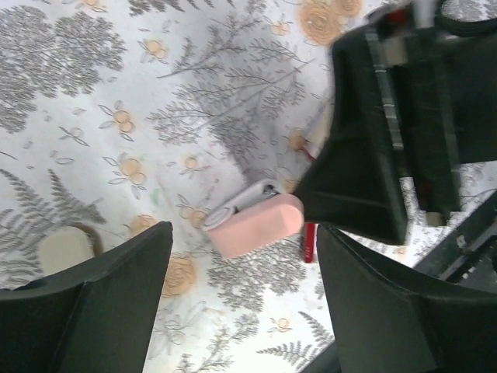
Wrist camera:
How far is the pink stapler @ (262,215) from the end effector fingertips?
around 4 cm
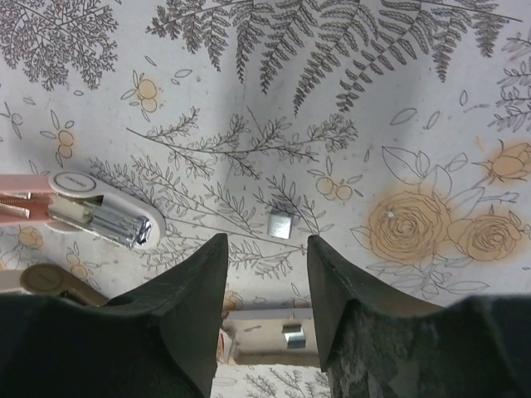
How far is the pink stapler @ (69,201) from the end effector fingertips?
around 11 cm
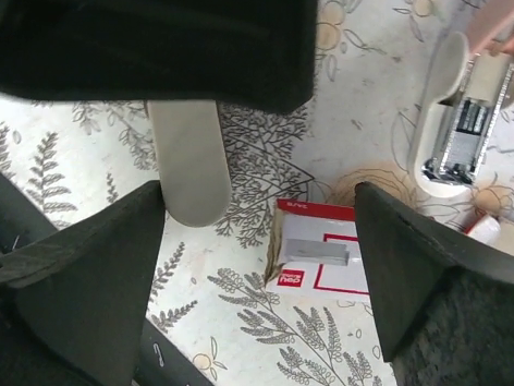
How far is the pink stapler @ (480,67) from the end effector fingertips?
around 9 cm
